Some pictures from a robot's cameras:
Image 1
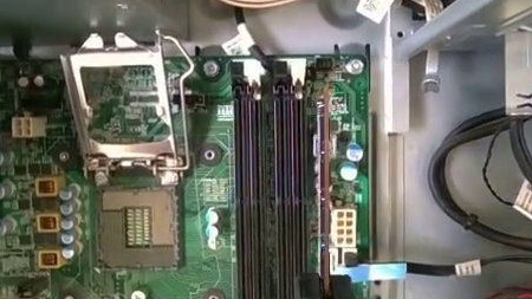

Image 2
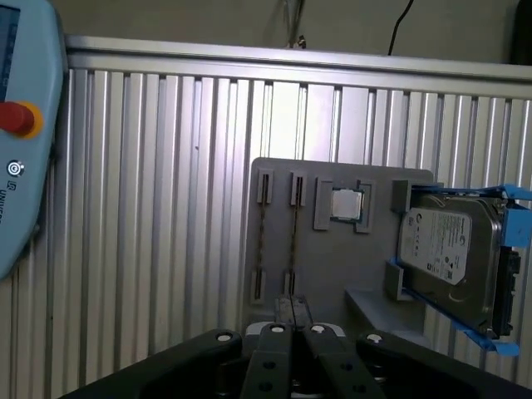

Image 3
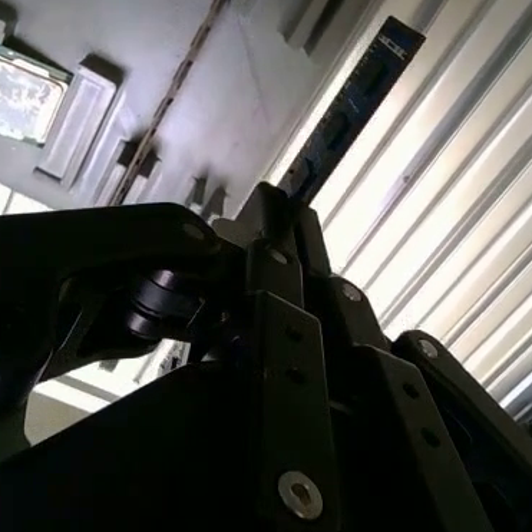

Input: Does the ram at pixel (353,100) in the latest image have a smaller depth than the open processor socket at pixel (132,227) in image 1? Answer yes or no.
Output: Yes
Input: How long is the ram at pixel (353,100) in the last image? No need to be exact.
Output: 5 centimeters
